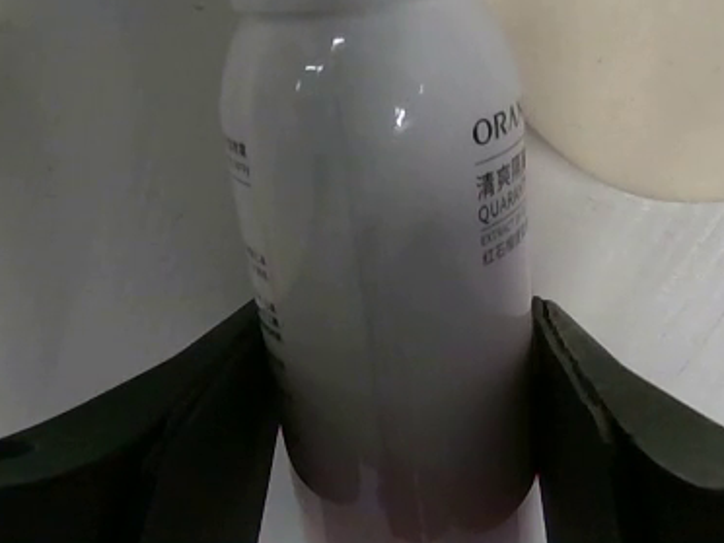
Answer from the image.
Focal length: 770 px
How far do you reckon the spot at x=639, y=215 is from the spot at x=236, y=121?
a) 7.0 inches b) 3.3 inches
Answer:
b
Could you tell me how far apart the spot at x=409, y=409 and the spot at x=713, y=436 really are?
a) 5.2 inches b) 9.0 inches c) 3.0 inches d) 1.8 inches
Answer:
d
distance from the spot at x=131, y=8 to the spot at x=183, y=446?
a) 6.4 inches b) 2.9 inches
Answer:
b
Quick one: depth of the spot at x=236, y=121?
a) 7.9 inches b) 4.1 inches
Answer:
b
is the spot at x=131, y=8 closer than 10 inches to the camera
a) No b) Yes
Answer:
b
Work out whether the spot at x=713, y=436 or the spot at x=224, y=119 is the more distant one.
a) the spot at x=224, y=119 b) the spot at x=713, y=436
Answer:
a
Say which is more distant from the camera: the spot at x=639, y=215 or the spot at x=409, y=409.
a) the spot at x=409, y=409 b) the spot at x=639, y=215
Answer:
b
